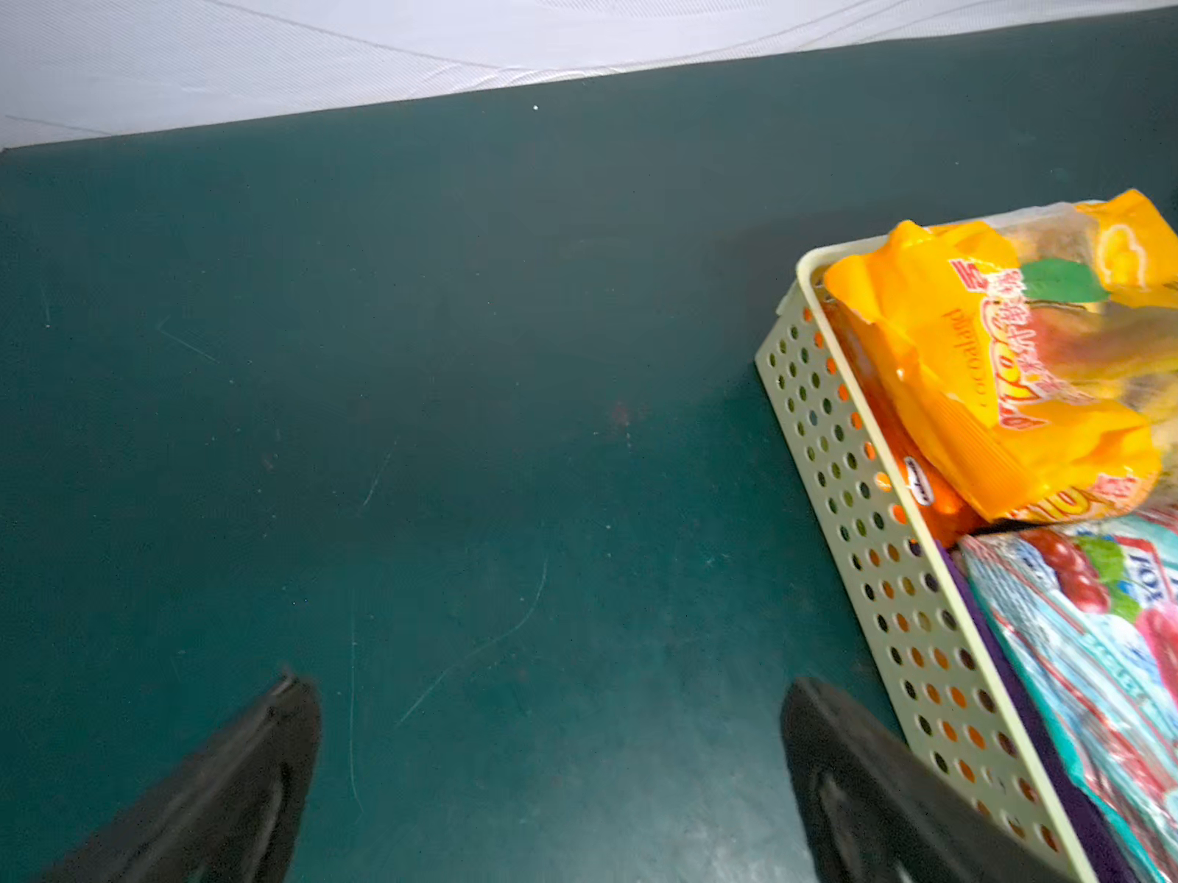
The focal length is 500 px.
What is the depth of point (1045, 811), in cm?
18.0
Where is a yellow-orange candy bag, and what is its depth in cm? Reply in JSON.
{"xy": [1071, 363], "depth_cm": 20.6}
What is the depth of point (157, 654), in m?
0.255
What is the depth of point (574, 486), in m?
0.294
